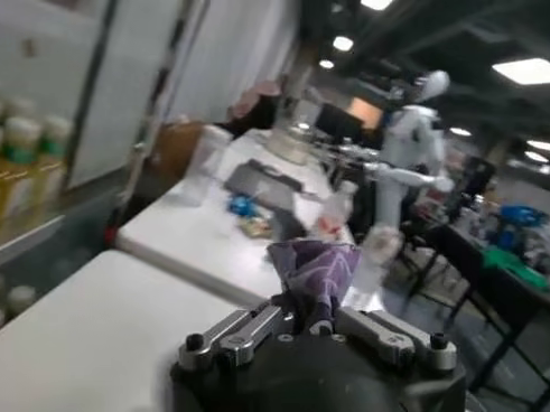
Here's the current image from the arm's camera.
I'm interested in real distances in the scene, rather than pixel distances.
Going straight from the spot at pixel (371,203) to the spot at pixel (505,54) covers 16.9 feet.
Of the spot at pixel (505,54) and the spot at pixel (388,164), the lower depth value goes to the spot at pixel (388,164).
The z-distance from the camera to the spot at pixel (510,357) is 9.8 feet.
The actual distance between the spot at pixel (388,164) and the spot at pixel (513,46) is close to 16.1 feet.
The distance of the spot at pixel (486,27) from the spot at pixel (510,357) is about 15.5 feet.
